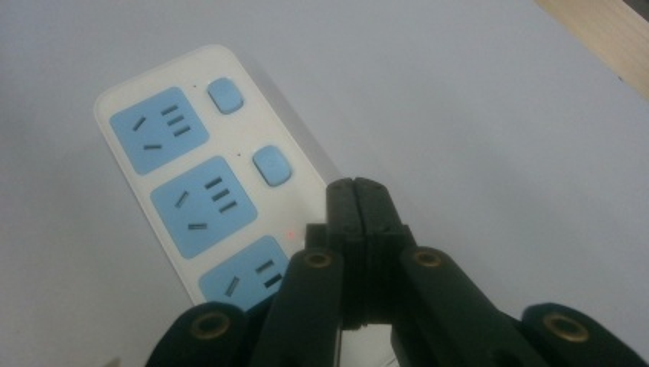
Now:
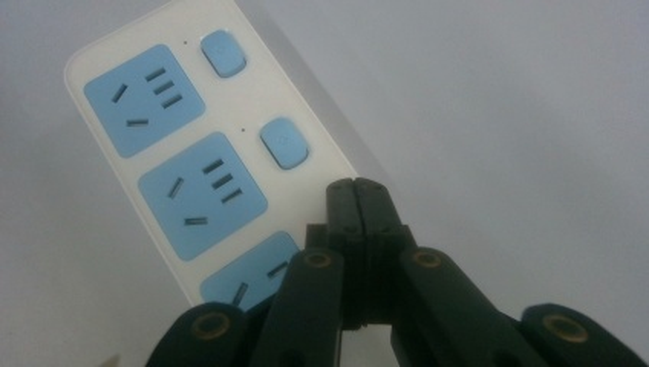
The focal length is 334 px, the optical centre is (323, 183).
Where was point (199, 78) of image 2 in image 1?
[205, 114]
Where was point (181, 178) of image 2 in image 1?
[186, 191]
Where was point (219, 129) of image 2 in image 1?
[220, 153]
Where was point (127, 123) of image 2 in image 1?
[144, 147]
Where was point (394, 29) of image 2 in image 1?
[363, 81]
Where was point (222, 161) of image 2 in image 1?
[221, 178]
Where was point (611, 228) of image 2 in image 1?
[541, 242]
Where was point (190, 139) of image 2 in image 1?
[195, 161]
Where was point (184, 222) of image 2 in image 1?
[187, 227]
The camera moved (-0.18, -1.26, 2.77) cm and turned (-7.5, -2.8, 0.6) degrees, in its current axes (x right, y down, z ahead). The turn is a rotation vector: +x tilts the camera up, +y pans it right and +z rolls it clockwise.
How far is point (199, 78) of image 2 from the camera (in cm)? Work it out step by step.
Same point in image 1: (205, 114)
Lens distortion: small
Corrected for the turn = (205, 114) rotated by (7.5, 2.8, -0.6) degrees = (218, 70)
Shift in x = 218 - 199 = 19 px
Pixels from centre = 218 - 323 = -105 px
Depth = (focal length · move right - pixels from centre · move ahead) / shift = (334 · (-0.18) - (-105) · 2.77) / 19 = (-60.12 - (-290.85)) / 19 = 230.73 / 19 = 12.1 cm
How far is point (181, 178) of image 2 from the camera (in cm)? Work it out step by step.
Same point in image 1: (186, 191)
Lens distortion: small
Corrected for the turn = (186, 191) rotated by (7.5, 2.8, -0.6) degrees = (204, 149)
Shift in y = 149 - 178 = -29 px
Pixels from centre = 149 - 183 = -34 px
Depth = (focal length · move down - pixels from centre · move ahead) / shift = (334 · (-1.26) - (-34) · 2.77) / (-29) = (-420.84 - (-94.18)) / (-29) = -326.66 / (-29) = 11.3 cm
